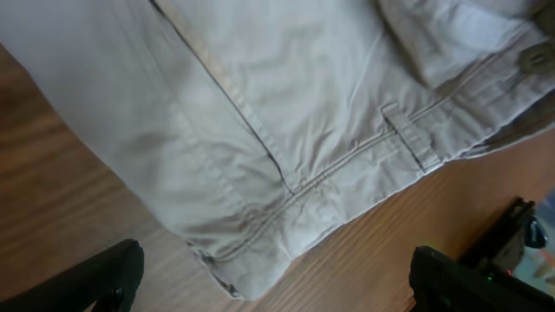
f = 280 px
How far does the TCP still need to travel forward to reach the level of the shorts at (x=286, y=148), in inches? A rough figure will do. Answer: 5 inches.
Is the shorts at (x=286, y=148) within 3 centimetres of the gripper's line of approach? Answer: Yes.
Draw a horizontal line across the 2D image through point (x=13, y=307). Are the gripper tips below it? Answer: No.
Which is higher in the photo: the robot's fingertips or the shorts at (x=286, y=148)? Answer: The shorts at (x=286, y=148).
